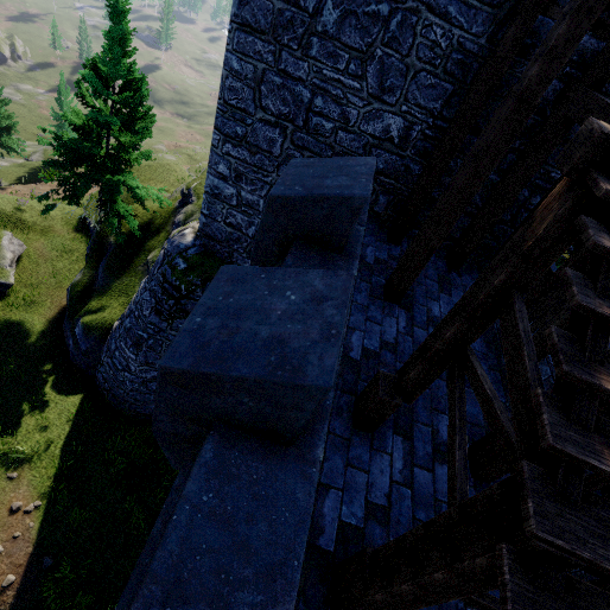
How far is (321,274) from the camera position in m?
3.54

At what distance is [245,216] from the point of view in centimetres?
969

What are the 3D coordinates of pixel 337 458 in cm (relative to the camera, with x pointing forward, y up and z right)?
(443, -179, 38)

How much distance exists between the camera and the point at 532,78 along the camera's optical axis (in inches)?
168

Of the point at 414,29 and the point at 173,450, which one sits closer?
the point at 173,450

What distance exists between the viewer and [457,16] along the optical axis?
20.2 ft

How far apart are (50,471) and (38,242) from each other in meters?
13.2

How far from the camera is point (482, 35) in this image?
623 centimetres

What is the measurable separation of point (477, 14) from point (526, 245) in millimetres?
5311

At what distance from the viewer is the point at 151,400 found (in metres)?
13.8

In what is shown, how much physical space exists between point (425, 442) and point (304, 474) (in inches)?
97.8

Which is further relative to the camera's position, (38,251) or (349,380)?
(38,251)

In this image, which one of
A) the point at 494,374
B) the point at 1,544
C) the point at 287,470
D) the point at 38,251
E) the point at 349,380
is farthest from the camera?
the point at 38,251

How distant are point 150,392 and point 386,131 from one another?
11307 millimetres

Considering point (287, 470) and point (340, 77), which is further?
point (340, 77)

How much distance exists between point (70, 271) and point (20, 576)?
13.6 meters

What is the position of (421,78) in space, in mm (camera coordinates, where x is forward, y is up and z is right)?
(6825, 4043, 2085)

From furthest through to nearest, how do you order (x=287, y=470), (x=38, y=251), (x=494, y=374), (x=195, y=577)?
(x=38, y=251)
(x=494, y=374)
(x=287, y=470)
(x=195, y=577)

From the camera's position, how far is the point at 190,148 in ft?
210

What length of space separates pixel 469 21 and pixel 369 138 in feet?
7.72

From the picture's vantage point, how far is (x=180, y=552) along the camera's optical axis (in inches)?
98.0

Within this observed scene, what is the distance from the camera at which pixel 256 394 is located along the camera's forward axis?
2801 millimetres

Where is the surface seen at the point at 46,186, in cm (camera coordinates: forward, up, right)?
(3988, 1261, -2757)
